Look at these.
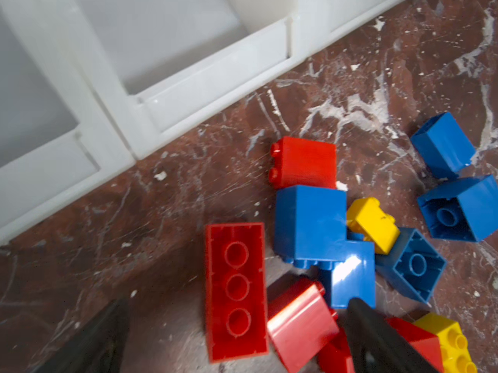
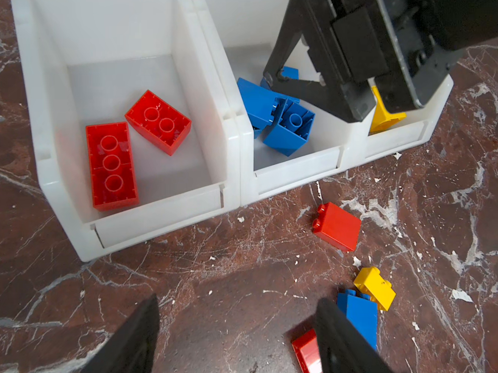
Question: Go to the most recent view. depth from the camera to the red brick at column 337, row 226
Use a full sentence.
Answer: The red brick at column 337, row 226 sits about 24.9 centimetres away.

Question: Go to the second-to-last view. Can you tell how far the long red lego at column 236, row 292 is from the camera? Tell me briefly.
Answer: Maybe 13.9 centimetres.

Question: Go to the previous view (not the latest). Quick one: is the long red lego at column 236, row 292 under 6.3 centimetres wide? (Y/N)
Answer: Y

